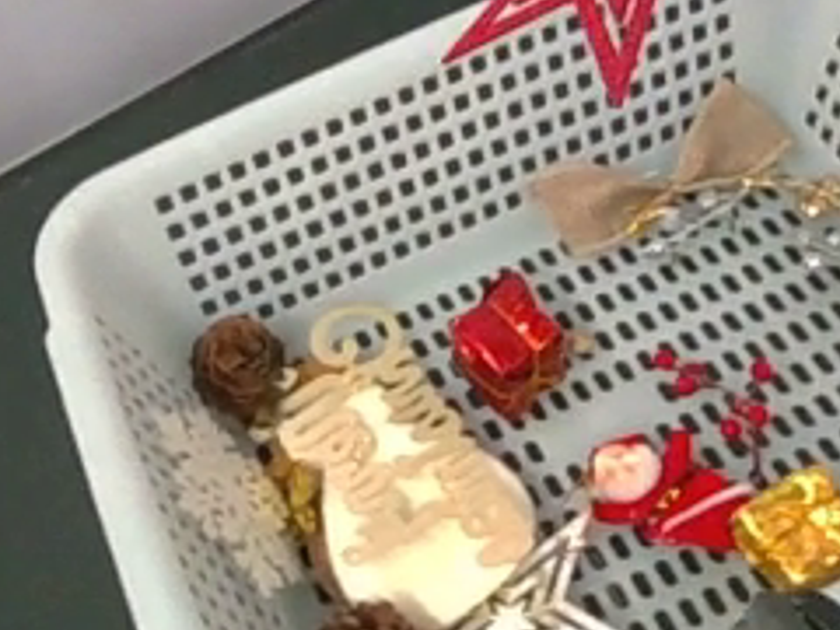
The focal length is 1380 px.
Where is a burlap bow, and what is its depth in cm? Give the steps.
Position in the image: (596, 208)
Opposite edges: (554, 222), (773, 112)
Apparent size = √((773 − 554)² + (222 − 112)²) = 245 px
True size ≈ 10.4 cm
Depth = focal length × true size / apparent size = 1380 × 10.4 / 245 = 58.6 cm
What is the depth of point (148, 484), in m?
0.448
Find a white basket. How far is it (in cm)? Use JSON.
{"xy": [372, 180], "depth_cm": 55.6}
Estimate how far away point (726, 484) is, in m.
0.480
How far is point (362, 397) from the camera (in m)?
0.533
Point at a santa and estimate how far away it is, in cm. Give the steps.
Position in the image: (684, 505)
Opposite edges: (591, 478), (747, 497)
Apparent size = √((747 − 591)² + (497 − 478)²) = 157 px
True size ≈ 5.3 cm
Depth = focal length × true size / apparent size = 1380 × 5.3 / 157 = 46.6 cm
